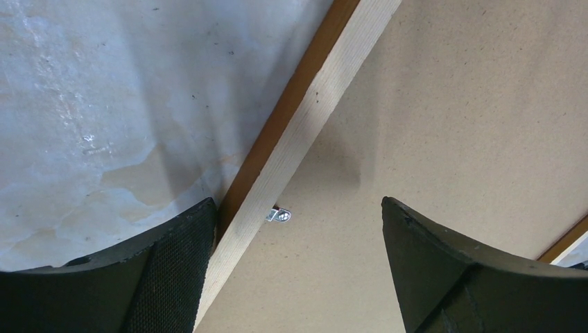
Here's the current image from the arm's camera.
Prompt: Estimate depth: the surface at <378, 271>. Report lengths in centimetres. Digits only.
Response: 21.6

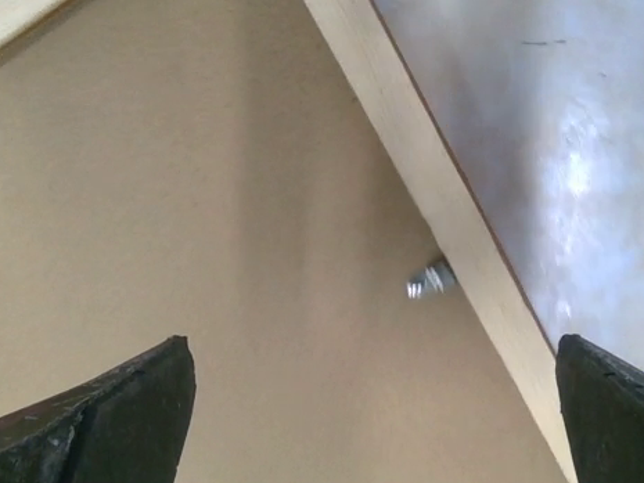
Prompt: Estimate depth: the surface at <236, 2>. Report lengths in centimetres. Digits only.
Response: 17.8

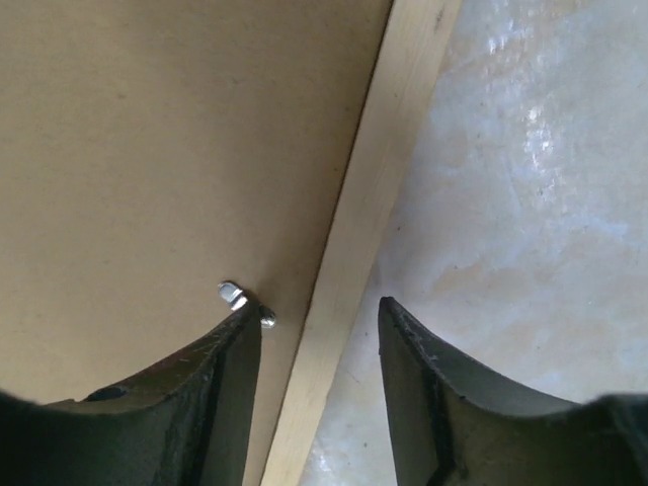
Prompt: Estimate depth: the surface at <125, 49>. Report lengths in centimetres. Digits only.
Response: 12.9

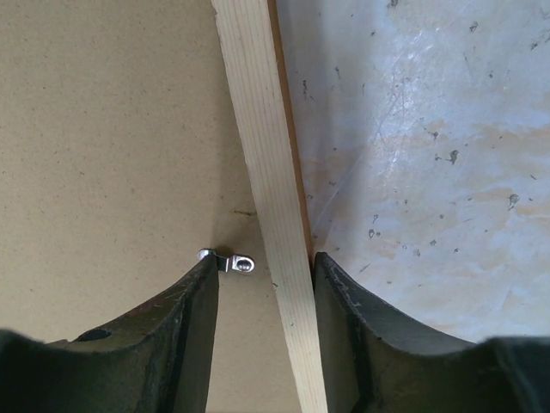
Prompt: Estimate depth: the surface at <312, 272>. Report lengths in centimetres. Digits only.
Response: 14.8

